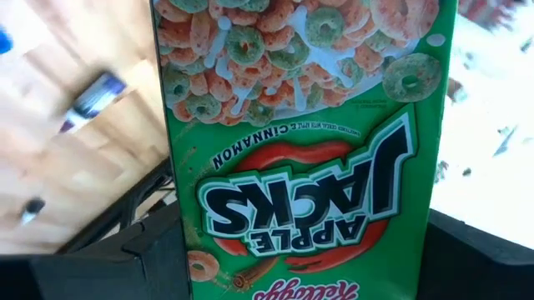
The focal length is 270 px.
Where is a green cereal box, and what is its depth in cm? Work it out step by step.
Location: (304, 79)
Edge pixels: (171, 149), (437, 149)
Apparent size = 437 - 171 = 266 px
Physical size ≈ 6.8 cm
Depth = focal length · physical size / apparent size = 270 · 6.8 / 266 = 6.9 cm
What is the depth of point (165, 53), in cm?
6.5
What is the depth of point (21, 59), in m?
0.33
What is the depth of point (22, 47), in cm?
32.4
